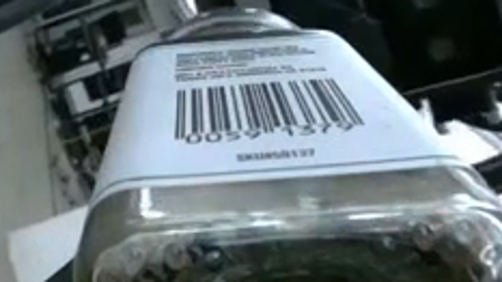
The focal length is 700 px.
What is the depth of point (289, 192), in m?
0.066
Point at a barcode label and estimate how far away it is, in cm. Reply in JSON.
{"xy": [302, 106], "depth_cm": 9.0}
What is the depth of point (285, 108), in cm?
9.0
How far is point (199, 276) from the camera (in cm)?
6.2
